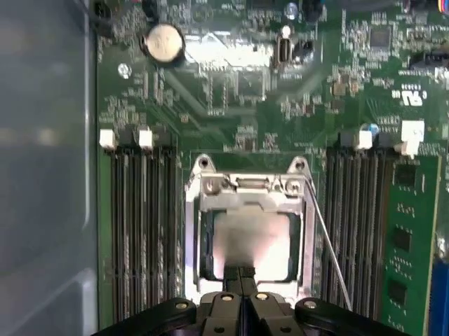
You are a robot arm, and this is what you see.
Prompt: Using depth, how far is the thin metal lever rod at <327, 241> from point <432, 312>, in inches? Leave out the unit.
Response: 3.1

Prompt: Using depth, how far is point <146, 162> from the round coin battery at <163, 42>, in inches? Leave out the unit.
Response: 2.7

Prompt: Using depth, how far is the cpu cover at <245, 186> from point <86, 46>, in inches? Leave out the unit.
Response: 4.6

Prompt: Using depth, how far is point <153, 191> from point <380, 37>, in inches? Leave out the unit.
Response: 6.2

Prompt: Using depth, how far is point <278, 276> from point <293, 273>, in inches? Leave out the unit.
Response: 0.4

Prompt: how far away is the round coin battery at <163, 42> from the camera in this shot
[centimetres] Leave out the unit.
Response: 15.4

